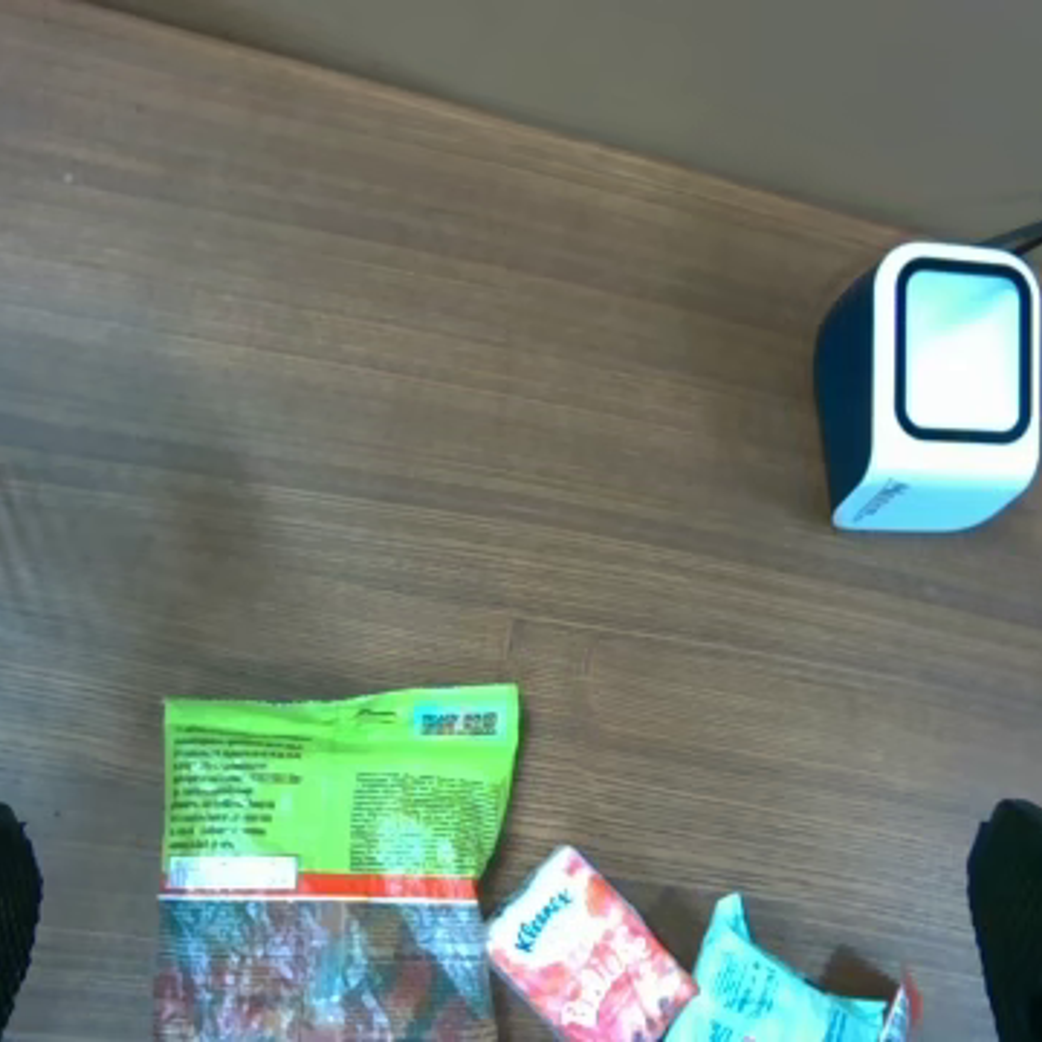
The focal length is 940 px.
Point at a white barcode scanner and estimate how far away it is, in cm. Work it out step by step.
Position in the image: (927, 342)
Endpoints: (822, 323), (1039, 384)
Apparent size = sqrt((1039 - 822)^2 + (384 - 323)^2) = 225 px
Physical size: about 10.5 cm
Distance from the camera = focal length * physical size / apparent size = 940 * 10.5 / 225 = 43.9 cm
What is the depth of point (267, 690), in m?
0.40
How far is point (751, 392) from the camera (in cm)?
49.7
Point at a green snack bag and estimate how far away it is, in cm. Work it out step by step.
Position in the image: (337, 797)
Endpoints: (163, 863), (484, 863)
Apparent size = 484 - 163 = 321 px
Physical size: about 12.1 cm
Distance from the camera = focal length * physical size / apparent size = 940 * 12.1 / 321 = 35.4 cm
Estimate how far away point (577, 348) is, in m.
0.48
